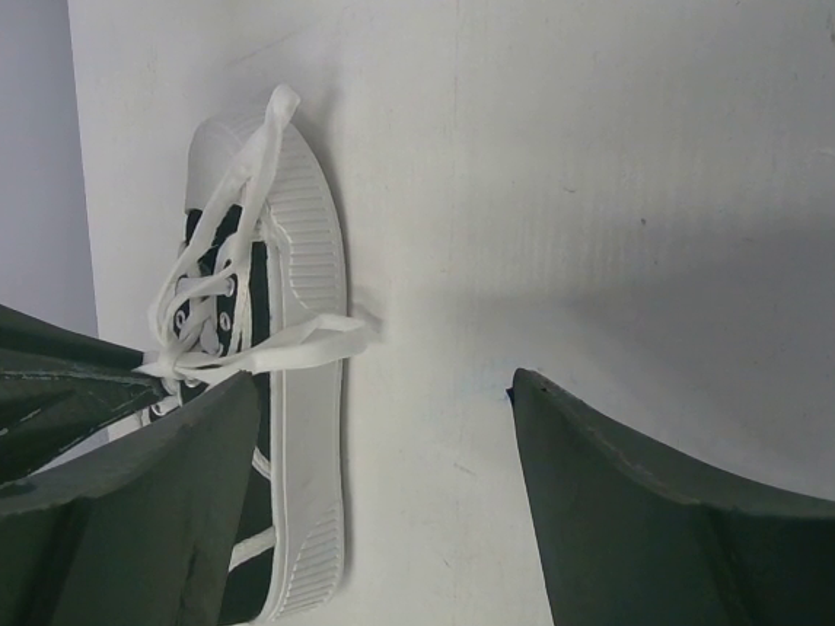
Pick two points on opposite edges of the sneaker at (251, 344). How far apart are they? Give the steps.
True size ≈ 22.7 cm
Endpoints: (193, 138), (324, 602)
Size in pixels = √((324 − 193)² + (602 − 138)²) = 482 px
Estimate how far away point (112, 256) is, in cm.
57.8
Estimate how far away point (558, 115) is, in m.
0.16
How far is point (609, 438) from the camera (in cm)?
9.6
